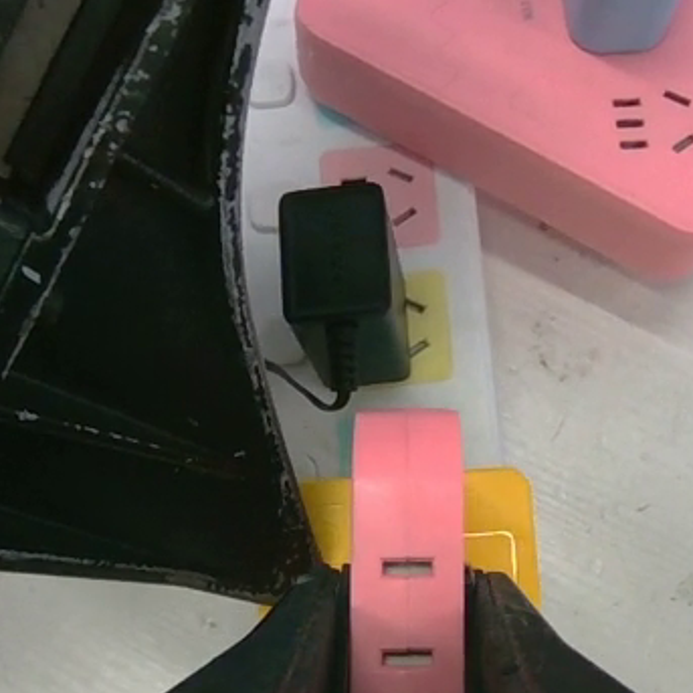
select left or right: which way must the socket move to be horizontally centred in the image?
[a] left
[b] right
a

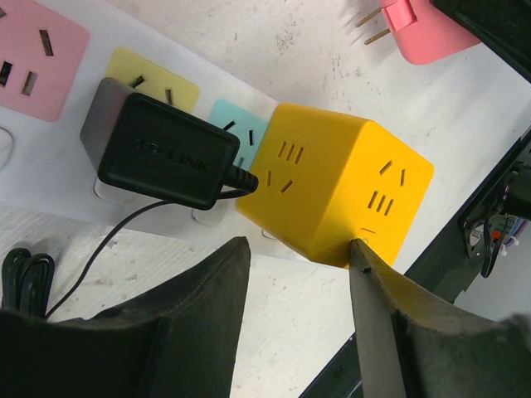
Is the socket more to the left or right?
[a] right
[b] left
b

